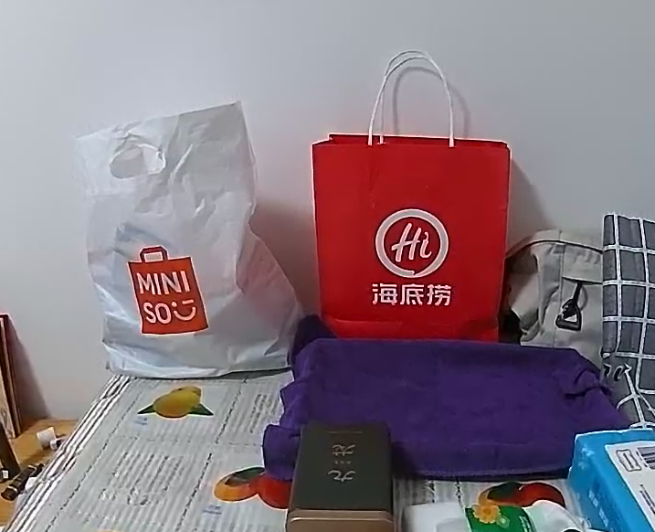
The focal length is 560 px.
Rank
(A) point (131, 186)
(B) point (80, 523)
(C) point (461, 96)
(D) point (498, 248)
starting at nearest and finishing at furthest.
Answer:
1. (B) point (80, 523)
2. (A) point (131, 186)
3. (D) point (498, 248)
4. (C) point (461, 96)

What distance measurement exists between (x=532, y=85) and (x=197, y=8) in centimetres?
45.9

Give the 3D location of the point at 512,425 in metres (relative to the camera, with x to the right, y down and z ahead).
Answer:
(0.200, 0.167, 0.564)

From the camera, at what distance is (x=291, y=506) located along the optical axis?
386mm

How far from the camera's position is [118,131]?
56.8 centimetres

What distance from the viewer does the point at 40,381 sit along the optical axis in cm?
90.4

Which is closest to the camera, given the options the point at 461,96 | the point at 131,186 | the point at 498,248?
the point at 131,186

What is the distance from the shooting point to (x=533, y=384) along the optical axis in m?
0.635

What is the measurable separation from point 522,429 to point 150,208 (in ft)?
1.513

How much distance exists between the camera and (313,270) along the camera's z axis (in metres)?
0.801

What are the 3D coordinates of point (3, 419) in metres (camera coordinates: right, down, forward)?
(-0.577, 0.237, 0.848)

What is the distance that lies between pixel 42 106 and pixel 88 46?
115 millimetres

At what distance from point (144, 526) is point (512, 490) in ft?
1.119

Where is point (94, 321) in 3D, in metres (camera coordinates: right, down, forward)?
(-0.379, 0.076, 0.860)

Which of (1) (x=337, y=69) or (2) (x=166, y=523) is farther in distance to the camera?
(1) (x=337, y=69)

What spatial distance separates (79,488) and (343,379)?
0.318 metres

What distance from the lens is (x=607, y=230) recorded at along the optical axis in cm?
61.8

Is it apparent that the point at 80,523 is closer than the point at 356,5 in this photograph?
Yes

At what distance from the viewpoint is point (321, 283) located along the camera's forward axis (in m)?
0.700

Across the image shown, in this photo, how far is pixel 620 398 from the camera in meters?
0.552

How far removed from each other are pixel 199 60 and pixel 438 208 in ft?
1.257

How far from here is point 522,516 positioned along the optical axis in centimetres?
37.3

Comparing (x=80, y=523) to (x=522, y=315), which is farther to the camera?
(x=522, y=315)
